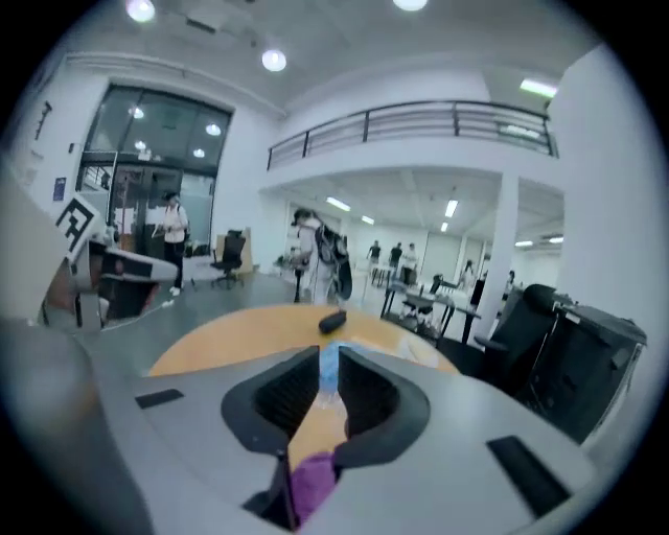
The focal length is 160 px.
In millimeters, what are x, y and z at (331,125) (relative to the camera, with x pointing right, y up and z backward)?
(44, 3064, -2647)

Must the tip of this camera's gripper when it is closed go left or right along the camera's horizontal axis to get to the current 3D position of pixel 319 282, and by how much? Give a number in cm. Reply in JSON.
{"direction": "left", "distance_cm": 10.4}

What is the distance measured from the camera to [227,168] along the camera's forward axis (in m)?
3.20

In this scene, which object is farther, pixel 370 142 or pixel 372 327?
pixel 370 142

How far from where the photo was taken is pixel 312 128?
9.334 ft

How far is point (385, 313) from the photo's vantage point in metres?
2.51

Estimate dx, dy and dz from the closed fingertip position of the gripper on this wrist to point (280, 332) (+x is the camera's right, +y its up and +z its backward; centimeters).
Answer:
(-18.9, -19.7, -48.5)

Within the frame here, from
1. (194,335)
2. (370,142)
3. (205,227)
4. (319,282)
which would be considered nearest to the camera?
(194,335)

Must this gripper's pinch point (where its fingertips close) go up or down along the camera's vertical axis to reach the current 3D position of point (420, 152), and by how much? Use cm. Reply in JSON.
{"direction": "up", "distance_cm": 170.4}

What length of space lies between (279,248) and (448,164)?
15.678 ft

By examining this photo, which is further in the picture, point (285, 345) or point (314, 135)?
point (314, 135)

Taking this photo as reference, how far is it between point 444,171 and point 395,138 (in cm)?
93.9

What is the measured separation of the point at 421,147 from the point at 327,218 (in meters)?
4.42

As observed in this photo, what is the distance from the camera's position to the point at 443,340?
1.10 metres

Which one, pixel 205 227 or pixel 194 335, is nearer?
pixel 194 335

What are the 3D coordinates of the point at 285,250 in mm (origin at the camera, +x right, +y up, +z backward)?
(-1495, 681, -5222)

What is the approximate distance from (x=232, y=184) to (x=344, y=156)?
298.8 cm

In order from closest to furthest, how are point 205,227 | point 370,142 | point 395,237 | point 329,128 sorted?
point 370,142 < point 329,128 < point 205,227 < point 395,237

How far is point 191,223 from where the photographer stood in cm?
308.6

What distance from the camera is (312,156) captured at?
2836 mm

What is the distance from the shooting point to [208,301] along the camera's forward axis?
220.8 cm

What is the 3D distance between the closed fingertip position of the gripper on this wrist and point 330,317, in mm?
576

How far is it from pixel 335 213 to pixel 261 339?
18.686 ft

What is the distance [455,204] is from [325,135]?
3.06m

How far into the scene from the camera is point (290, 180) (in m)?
3.27

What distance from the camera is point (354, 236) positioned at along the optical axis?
597.6 cm

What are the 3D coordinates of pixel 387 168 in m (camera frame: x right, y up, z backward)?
(0.880, 1.558, -2.091)
